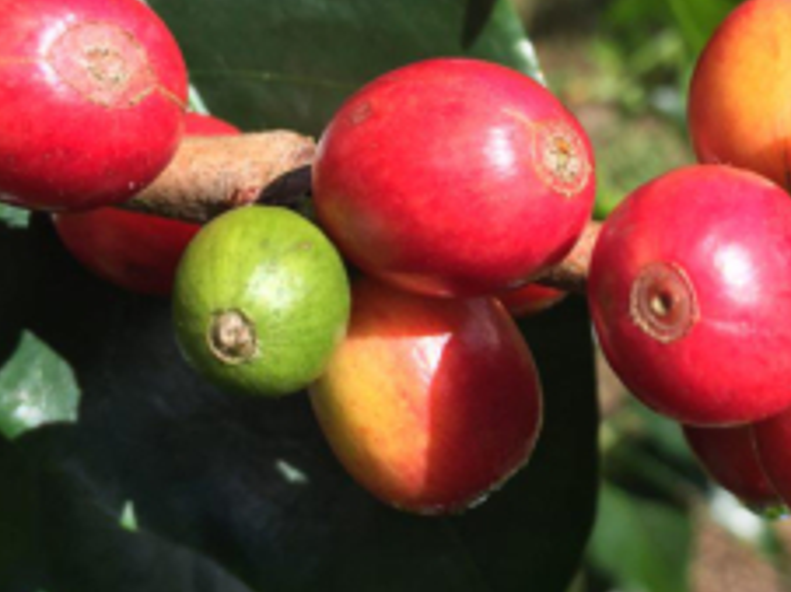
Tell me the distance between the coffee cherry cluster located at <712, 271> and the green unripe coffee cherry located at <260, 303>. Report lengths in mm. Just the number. 24
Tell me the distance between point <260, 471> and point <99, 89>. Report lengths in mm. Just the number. 34
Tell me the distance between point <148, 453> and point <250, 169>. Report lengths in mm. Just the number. 26
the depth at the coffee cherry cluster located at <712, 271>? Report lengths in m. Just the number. 0.115
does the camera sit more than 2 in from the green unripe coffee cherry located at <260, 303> yep
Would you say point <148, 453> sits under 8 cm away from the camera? nope
